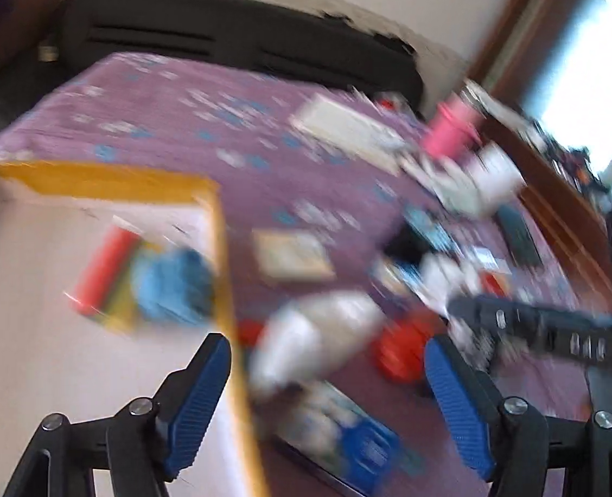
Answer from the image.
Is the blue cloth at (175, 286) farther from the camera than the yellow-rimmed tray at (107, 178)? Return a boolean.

false

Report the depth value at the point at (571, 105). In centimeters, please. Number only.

113.5

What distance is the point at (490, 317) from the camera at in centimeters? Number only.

17.0

